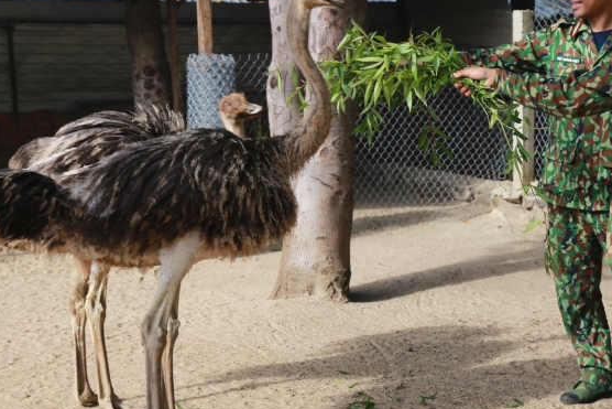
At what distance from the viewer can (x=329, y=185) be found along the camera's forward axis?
6.43 m

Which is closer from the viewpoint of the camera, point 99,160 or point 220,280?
point 99,160

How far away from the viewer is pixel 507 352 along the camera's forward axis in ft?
17.5

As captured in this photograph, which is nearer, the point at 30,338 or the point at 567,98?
the point at 567,98

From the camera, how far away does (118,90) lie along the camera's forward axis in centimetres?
1303

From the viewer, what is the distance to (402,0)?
13.2 metres

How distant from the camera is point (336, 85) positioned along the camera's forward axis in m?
4.71

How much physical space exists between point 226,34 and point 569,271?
379 inches

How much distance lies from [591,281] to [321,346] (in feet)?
6.05

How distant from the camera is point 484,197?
394 inches

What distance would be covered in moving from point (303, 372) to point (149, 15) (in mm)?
5857

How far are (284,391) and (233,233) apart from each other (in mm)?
1329

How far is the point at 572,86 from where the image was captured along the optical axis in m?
3.63

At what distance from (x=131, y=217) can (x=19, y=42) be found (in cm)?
956

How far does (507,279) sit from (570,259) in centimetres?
279

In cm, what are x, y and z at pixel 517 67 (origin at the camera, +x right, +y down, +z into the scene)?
(97, -62, 417)

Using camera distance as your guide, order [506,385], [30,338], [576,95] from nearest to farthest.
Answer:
[576,95] → [506,385] → [30,338]

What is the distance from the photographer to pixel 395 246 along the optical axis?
8.60m

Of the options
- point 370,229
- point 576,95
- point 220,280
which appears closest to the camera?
point 576,95

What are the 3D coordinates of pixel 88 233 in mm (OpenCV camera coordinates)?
(-902, 121, 3844)

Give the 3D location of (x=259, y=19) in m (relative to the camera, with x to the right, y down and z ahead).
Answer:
(-0.66, -2.63, 13.20)

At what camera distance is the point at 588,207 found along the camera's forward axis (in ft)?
13.7
